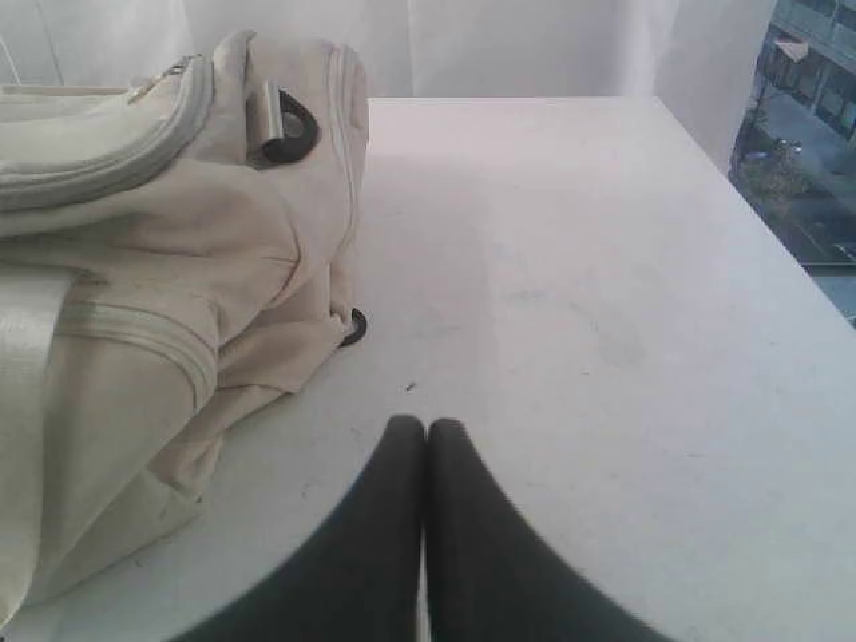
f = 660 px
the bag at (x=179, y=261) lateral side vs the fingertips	left
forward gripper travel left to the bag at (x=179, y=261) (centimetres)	13.7
